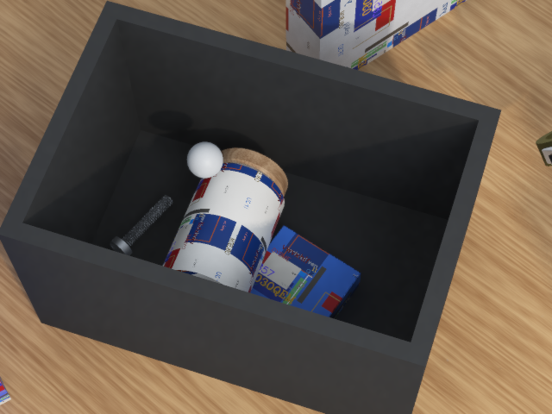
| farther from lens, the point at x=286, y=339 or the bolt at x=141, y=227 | The bolt at x=141, y=227. |
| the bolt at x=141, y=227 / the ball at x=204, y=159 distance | 10.0 cm. |
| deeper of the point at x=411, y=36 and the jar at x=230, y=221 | The point at x=411, y=36. |
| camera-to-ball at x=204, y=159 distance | 98.5 cm. |
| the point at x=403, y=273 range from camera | 104.5 cm. |
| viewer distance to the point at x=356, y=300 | 103.5 cm. |
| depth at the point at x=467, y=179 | 89.4 cm. |
